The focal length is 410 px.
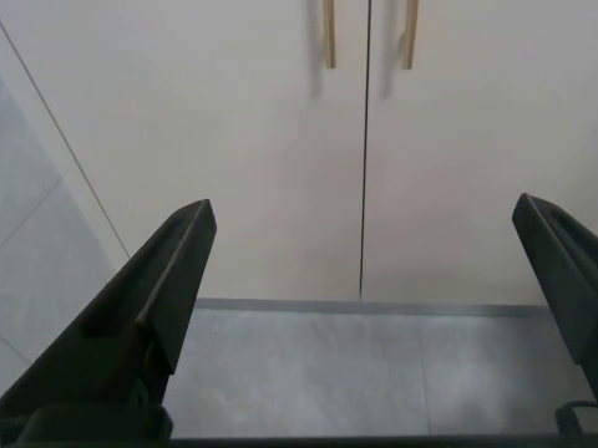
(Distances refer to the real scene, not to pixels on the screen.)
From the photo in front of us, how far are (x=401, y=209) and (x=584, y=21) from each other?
0.296 meters

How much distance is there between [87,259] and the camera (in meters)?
0.652

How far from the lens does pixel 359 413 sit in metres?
0.690

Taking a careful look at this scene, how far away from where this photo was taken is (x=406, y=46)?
0.393m

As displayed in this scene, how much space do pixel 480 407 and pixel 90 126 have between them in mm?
740

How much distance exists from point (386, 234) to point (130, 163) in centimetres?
37.1

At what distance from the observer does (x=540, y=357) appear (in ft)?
2.373

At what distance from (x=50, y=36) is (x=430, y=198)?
1.588 ft

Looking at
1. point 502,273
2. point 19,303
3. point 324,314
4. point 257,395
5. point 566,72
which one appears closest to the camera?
point 566,72

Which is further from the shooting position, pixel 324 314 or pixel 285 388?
pixel 324 314

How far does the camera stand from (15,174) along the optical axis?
526 millimetres

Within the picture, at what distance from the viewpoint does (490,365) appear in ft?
2.379

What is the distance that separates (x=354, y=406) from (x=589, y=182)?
51.2cm

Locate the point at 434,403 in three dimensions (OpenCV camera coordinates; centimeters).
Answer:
(23.6, 31.7, 68.8)

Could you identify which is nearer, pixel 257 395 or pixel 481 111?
pixel 481 111

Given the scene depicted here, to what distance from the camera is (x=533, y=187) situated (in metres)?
0.511

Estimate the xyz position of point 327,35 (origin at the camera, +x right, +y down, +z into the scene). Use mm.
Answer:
(27, -182, 393)

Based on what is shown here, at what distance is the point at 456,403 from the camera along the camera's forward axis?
0.684m

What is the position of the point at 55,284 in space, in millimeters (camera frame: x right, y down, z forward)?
(-338, 84, 591)

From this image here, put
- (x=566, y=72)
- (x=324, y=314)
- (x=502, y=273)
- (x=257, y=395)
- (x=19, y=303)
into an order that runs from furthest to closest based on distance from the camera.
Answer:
(x=324, y=314), (x=257, y=395), (x=502, y=273), (x=19, y=303), (x=566, y=72)

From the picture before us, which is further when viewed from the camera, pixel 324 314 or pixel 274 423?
pixel 324 314

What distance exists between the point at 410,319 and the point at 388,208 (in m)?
0.343

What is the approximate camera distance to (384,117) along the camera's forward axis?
473 millimetres
